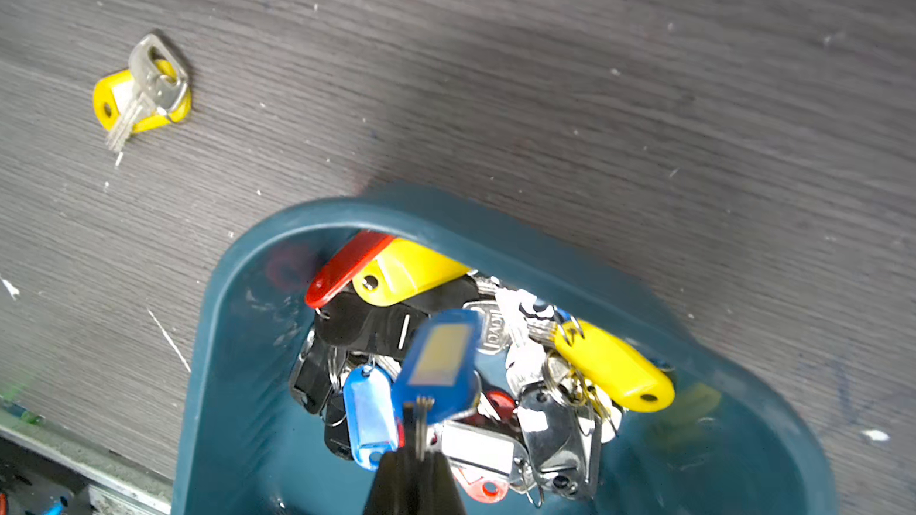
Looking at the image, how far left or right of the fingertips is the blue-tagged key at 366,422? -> Left: 0.024 m
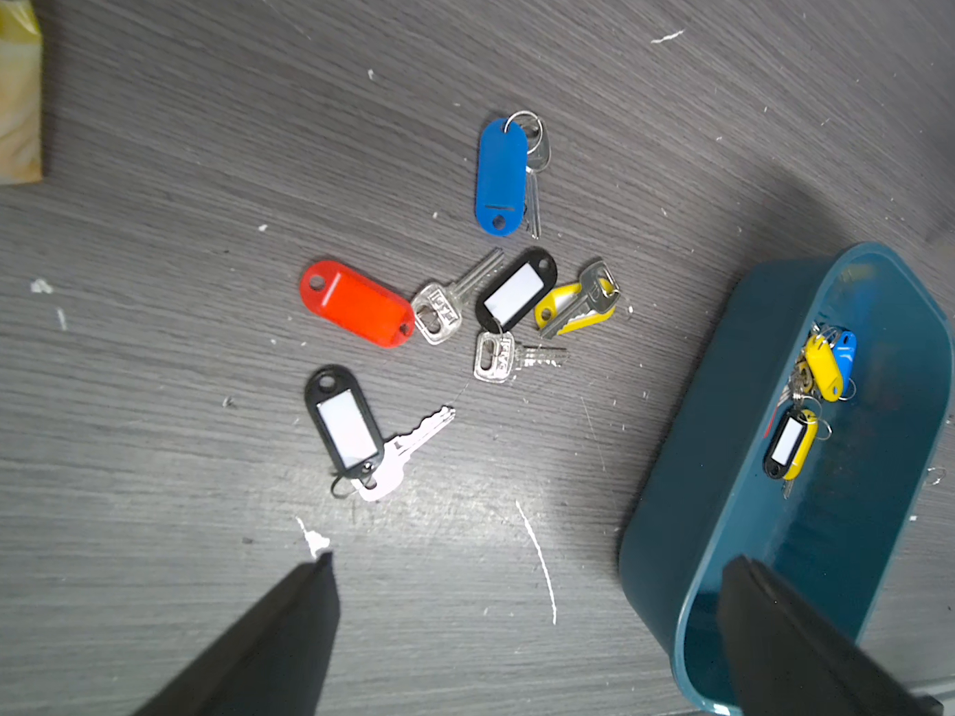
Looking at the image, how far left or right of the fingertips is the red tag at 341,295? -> Left: 0.074 m
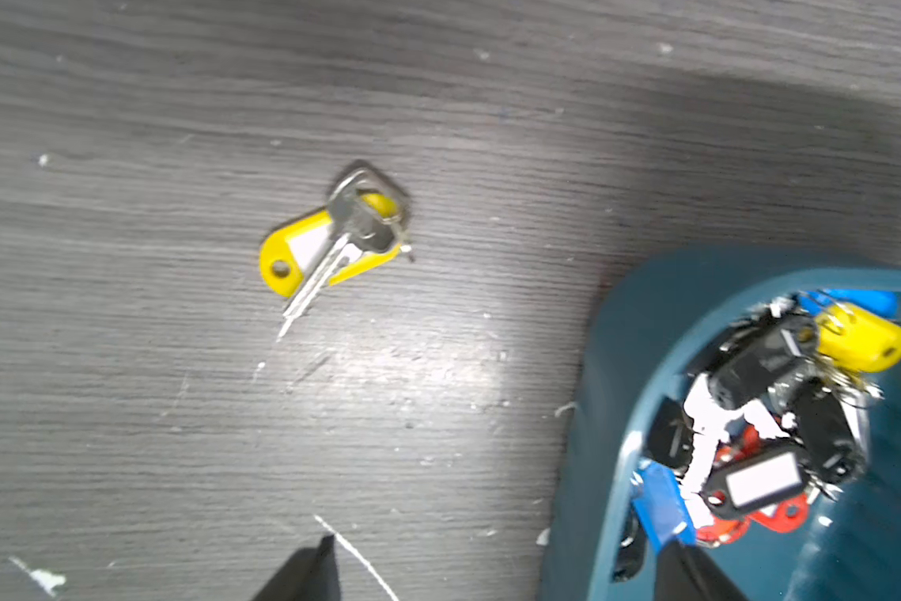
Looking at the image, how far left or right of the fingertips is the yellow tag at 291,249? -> Left: 0.062 m
